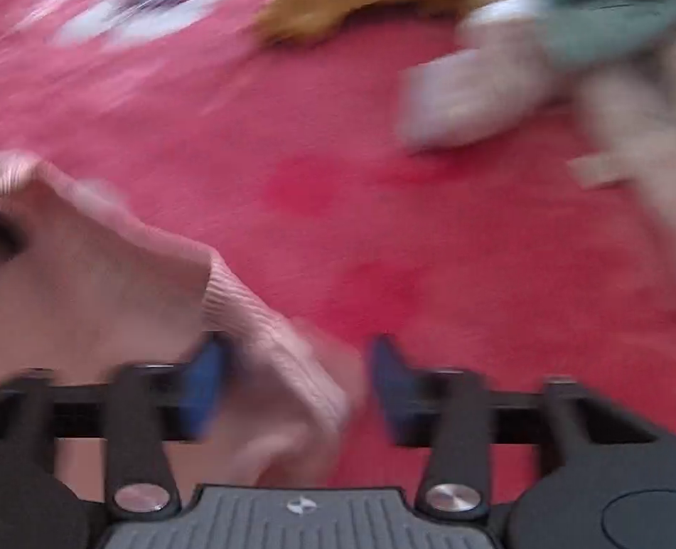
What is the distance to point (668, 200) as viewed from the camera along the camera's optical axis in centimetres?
21.9

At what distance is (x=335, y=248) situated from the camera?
26.0 cm

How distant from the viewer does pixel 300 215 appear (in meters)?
0.274

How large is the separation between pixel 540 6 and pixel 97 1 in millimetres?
483

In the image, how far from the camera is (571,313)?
0.224 m

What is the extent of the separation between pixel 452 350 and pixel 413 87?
16.8cm

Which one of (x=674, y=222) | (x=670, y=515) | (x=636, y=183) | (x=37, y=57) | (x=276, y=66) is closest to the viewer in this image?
(x=670, y=515)

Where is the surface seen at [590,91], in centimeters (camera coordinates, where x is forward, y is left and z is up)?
(26.4, -14.6, 10.0)

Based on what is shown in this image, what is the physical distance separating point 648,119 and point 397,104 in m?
0.154

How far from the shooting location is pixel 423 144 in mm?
279

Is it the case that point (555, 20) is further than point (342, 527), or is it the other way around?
point (555, 20)

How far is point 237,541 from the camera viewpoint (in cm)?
5.1

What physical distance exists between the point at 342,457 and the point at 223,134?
0.213 meters

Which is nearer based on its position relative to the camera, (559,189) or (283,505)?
(283,505)

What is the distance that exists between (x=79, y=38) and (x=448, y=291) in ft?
1.470

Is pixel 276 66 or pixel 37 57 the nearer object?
pixel 276 66

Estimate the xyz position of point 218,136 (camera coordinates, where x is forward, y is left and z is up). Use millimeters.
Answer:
(320, 75, 87)

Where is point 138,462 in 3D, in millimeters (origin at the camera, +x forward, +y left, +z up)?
(66, 26, -26)

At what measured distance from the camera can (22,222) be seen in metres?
0.199

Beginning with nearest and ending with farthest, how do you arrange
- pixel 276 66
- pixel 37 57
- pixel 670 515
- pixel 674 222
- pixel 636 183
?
pixel 670 515, pixel 674 222, pixel 636 183, pixel 276 66, pixel 37 57

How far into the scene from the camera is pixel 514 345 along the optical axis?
0.721ft

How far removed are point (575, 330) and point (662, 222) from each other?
0.231ft

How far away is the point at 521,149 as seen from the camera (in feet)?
0.929
